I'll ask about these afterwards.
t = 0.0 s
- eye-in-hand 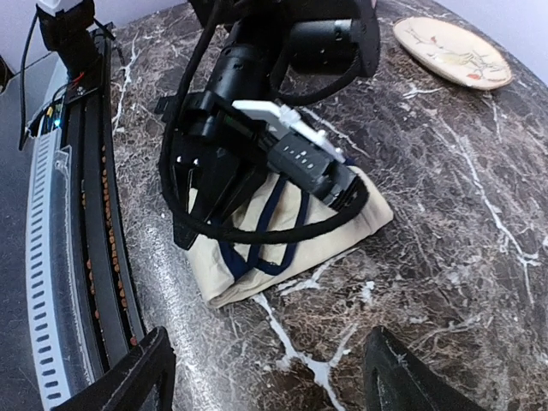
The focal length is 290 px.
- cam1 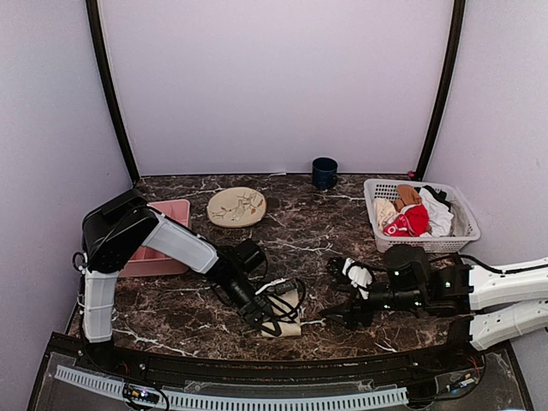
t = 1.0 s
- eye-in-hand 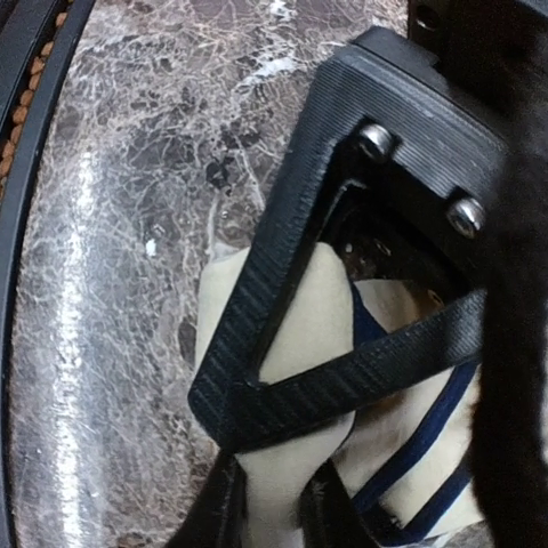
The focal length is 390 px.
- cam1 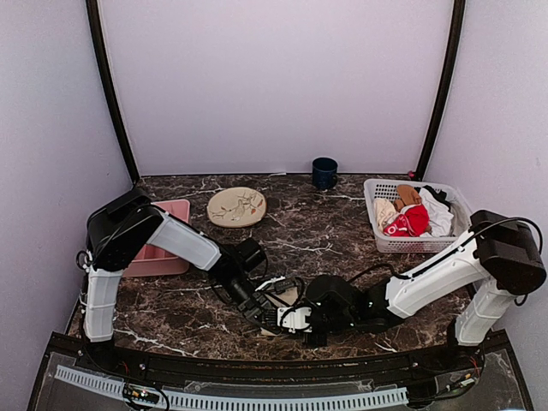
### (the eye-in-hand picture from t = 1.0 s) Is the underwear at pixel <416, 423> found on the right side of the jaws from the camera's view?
yes

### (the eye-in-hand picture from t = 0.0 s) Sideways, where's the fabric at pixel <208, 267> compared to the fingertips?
About 1.6 inches to the left.

